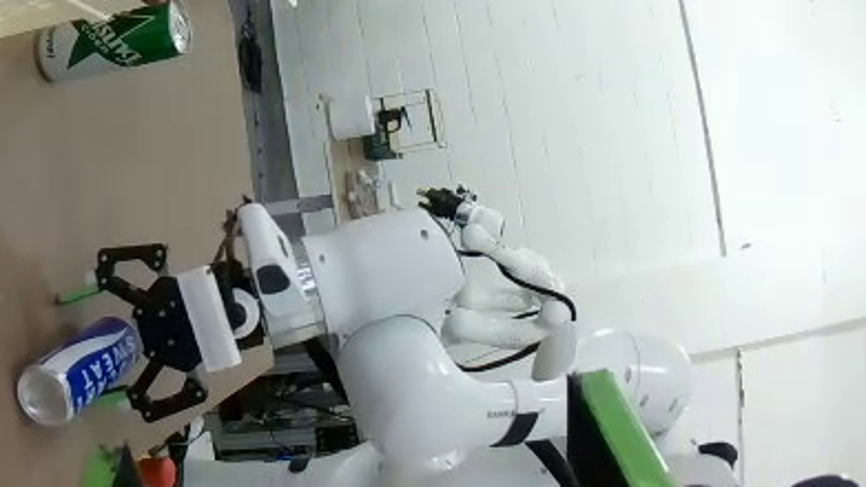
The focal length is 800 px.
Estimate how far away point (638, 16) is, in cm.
443.9
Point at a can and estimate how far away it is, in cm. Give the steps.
Pixel: (147, 36)
Edge pixels: (39, 58), (188, 26)
Size in the image = sqrt((188 - 39)^2 + (58 - 26)^2) = 152 px
Actual size ≈ 13.8 cm
Distance from the camera = focal length * actual size / size in the image = 800 * 13.8 / 152 = 72.6 cm
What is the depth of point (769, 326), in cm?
417.9
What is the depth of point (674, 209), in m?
4.372
